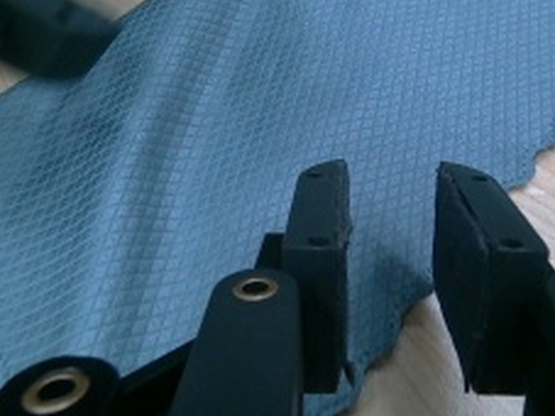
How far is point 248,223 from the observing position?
0.427 ft

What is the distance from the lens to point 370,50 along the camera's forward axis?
0.150 metres

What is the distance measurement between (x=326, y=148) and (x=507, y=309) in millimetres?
74

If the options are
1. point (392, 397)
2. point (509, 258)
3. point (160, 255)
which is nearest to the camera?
point (509, 258)

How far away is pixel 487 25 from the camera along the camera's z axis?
153 mm

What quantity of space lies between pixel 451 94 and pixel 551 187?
1.44 inches

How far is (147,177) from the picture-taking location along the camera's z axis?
14.1 cm

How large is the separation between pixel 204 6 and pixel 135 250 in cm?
8.1

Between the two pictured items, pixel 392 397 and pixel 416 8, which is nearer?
pixel 392 397

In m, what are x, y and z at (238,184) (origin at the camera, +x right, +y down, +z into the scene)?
(-0.009, -0.006, 0.136)

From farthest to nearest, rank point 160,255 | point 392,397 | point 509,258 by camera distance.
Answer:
point 160,255 > point 392,397 > point 509,258

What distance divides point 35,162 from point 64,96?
0.071ft

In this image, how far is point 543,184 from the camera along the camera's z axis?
0.126 meters

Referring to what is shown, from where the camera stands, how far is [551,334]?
0.204 feet

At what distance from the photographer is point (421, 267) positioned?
119 millimetres

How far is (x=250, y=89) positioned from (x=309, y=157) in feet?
0.096

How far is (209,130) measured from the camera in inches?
5.70

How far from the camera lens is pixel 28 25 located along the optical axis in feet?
0.370

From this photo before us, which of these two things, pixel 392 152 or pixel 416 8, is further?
pixel 416 8

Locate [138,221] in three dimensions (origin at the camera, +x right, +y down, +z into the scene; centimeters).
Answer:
(-3.3, 0.3, 13.5)

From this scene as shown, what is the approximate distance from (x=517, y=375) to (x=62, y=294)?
100 millimetres

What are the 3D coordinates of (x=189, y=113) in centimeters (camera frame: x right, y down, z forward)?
(-2.3, -2.6, 14.8)

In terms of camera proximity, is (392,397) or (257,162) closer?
(392,397)
